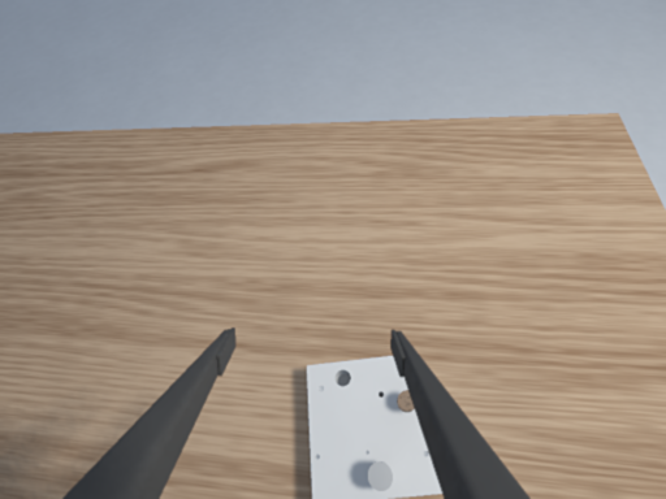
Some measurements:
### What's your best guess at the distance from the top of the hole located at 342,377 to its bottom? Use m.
0.028

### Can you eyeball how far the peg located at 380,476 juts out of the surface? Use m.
0.027

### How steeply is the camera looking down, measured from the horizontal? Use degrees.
59

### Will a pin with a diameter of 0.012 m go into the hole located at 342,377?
Yes

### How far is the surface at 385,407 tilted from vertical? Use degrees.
90

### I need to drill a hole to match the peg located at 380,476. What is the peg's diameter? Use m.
0.026

